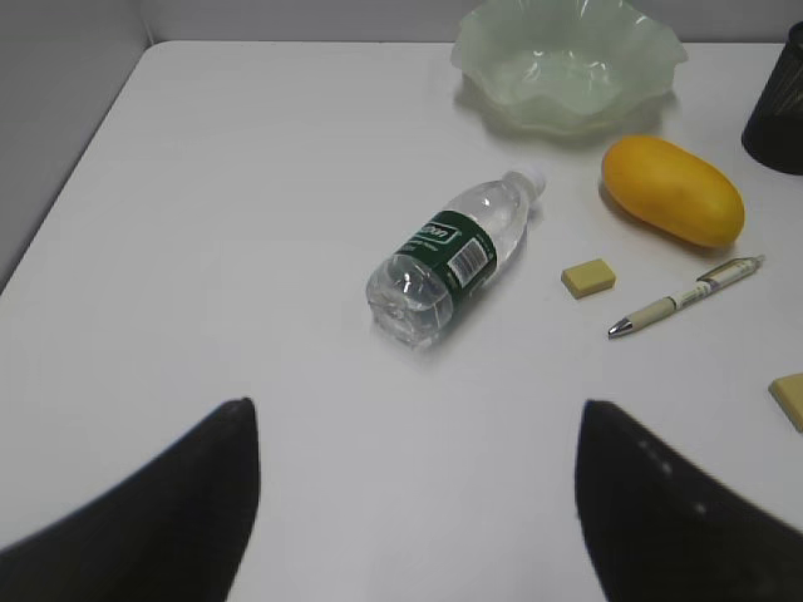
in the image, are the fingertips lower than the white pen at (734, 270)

Yes

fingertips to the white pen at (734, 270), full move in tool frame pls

Right 23.8 centimeters, down 8.5 centimeters and forward 32.5 centimeters

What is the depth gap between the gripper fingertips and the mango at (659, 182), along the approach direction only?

Approx. 35.6 centimeters

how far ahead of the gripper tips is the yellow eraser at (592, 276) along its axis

Approx. 31.8 centimeters

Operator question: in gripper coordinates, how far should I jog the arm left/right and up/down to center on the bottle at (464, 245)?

Right 3.8 centimeters and down 5.4 centimeters

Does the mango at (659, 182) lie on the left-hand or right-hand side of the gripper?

Right

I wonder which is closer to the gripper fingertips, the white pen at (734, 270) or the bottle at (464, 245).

The bottle

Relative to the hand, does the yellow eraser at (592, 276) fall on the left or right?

Right

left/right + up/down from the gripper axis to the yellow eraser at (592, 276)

Right 13.4 centimeters and down 8.7 centimeters

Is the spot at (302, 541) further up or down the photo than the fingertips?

Down

